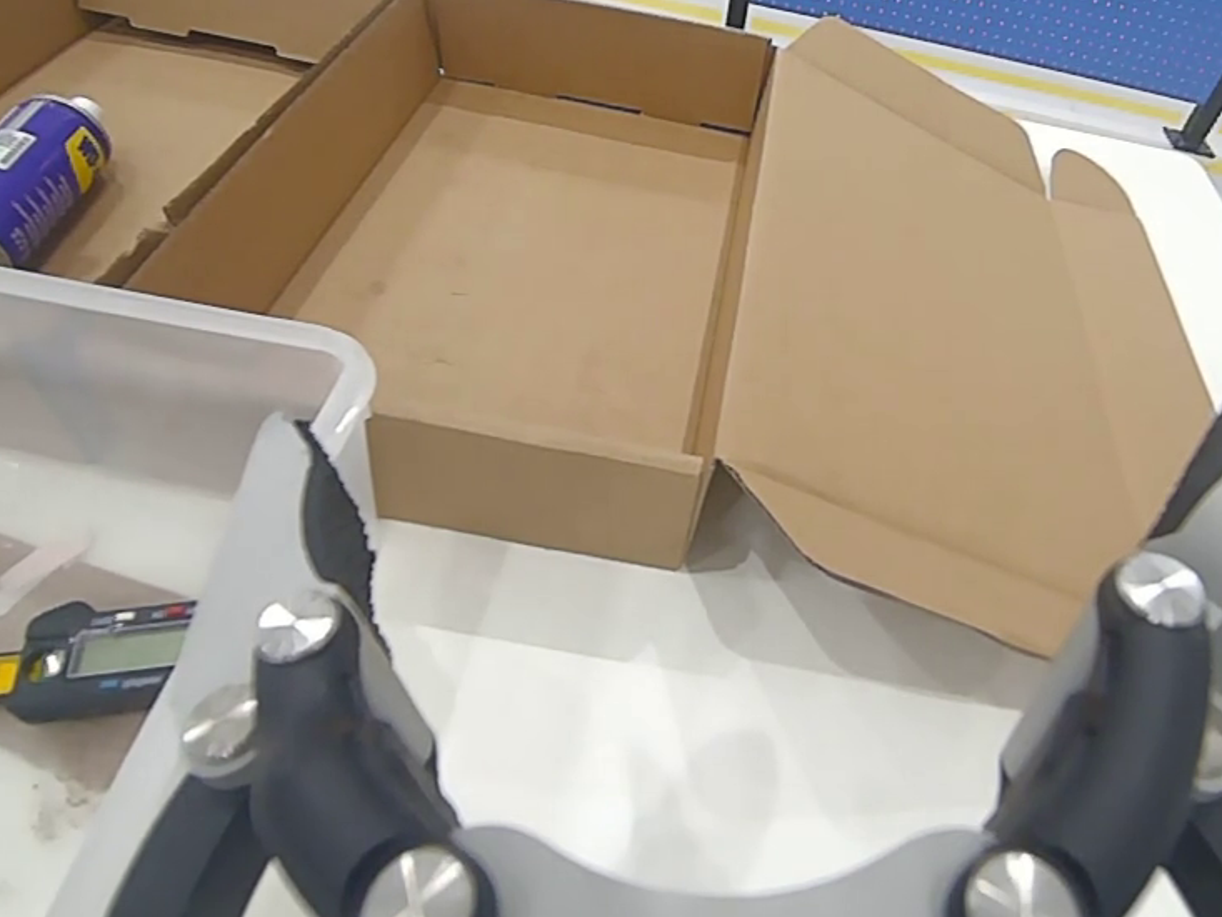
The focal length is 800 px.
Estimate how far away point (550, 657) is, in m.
0.274
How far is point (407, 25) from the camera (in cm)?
45.0
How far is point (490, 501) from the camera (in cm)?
28.3
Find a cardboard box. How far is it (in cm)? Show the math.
Pixel: (609, 254)
Edges: (216, 186), (1205, 392)
Size in the image = √((1205 − 216)² + (392 − 186)²) = 1010 px
True size ≈ 47.6 cm
Distance from the camera = focal length × true size ÷ size in the image = 800 × 47.6 ÷ 1010 = 37.7 cm
